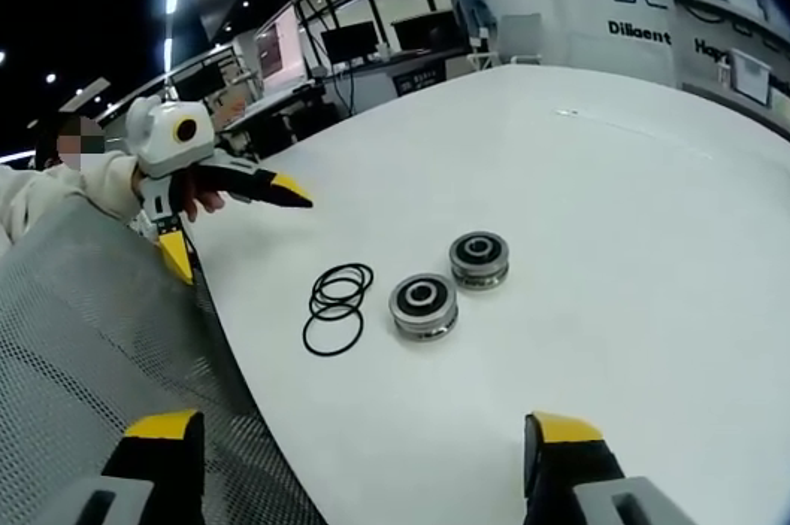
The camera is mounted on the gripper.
**Question:** gripper aperture needed for the wheels at [423, 305] in millimeters?
**Answer:** 40

**Question:** Give me the range from the camera to the wheels at [423, 305]. Give it in millimeters.
**Answer:** 180

